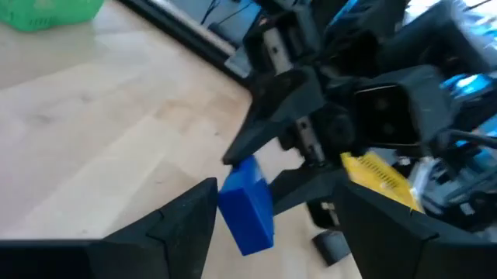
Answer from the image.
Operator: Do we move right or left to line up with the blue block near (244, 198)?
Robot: left
